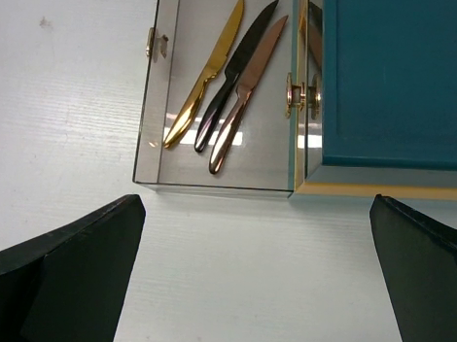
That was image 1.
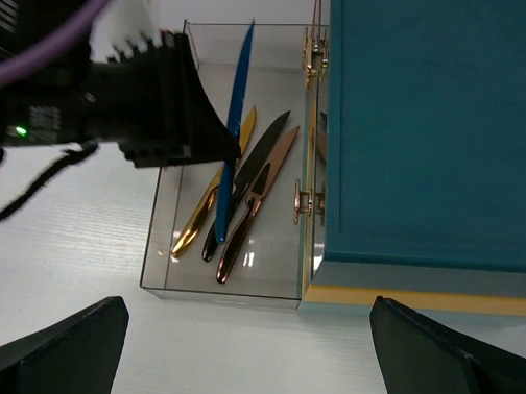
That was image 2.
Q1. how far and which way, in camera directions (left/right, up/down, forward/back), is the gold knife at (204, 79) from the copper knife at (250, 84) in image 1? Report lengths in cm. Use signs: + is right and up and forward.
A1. (-5.5, 0.7, 0.4)

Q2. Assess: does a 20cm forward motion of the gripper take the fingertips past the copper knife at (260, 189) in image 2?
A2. no

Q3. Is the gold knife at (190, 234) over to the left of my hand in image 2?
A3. yes

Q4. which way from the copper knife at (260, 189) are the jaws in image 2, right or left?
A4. left

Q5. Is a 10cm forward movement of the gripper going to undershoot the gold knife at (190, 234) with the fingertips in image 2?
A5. yes

